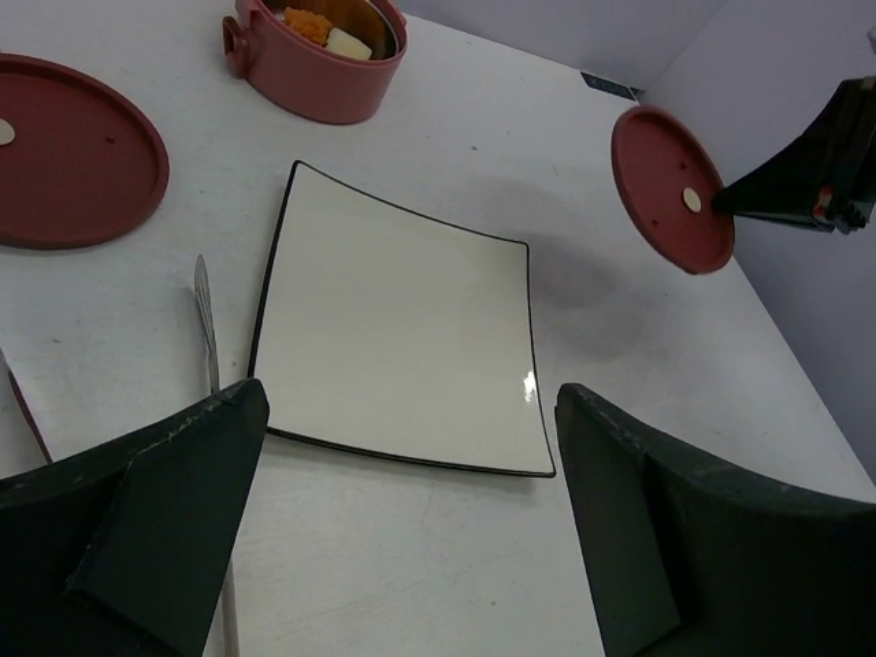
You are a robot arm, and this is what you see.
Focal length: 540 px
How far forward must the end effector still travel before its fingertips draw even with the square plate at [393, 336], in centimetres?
Approx. 15.9 centimetres.
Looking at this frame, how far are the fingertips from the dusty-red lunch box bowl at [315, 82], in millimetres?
Approx. 380 millimetres.
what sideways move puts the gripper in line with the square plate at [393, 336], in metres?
Left 0.020 metres.
